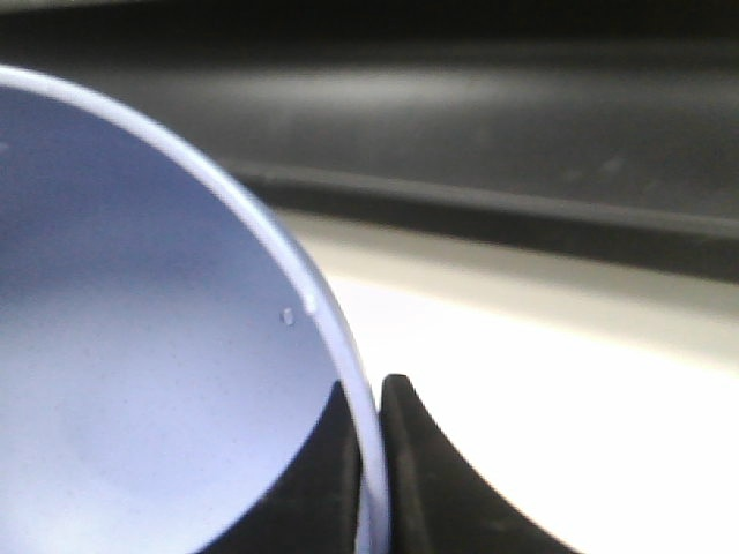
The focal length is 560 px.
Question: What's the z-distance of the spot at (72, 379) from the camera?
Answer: 14.8 cm

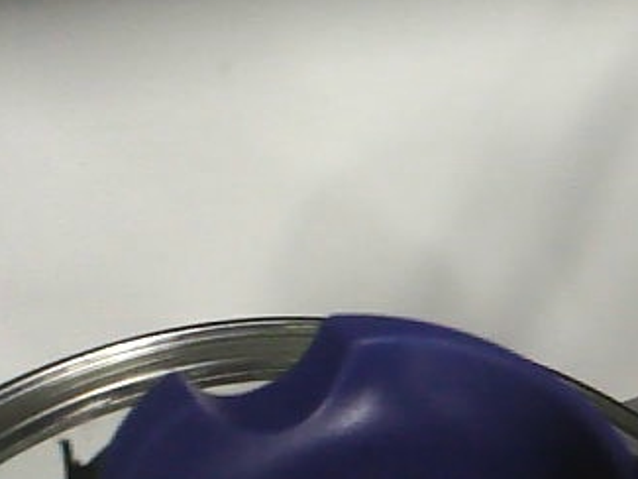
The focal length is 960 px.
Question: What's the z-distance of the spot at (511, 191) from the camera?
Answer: 40.4 cm

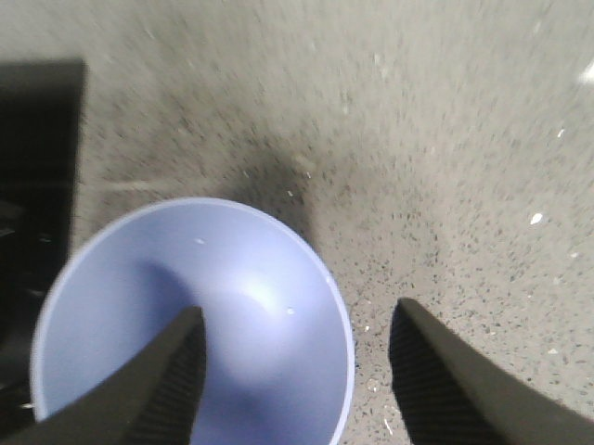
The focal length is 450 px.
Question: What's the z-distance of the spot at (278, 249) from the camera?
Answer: 23.2 cm

